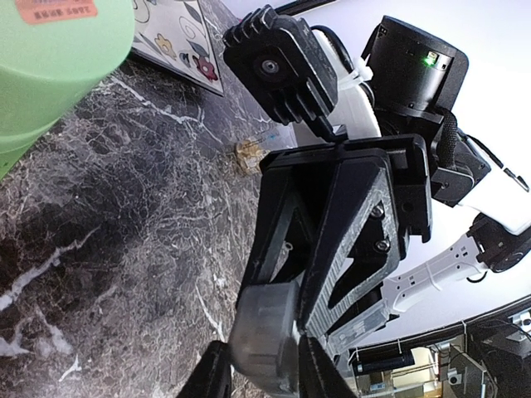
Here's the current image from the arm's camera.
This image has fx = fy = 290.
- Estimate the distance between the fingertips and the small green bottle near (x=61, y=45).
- ~0.10 metres
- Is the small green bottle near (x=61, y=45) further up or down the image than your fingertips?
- up
